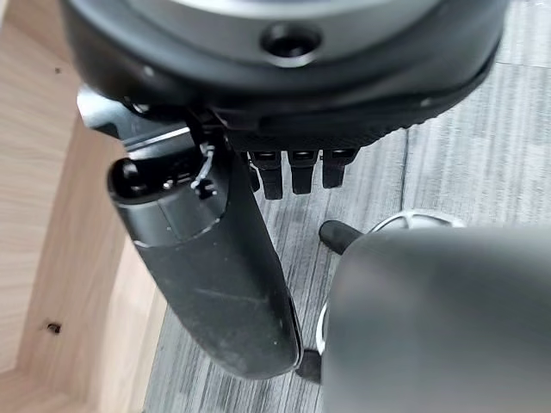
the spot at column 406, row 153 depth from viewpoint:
0.555 m
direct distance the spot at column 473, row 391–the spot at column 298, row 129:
0.075 m
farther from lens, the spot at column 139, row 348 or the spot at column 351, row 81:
The spot at column 139, row 348
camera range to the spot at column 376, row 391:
0.080 m
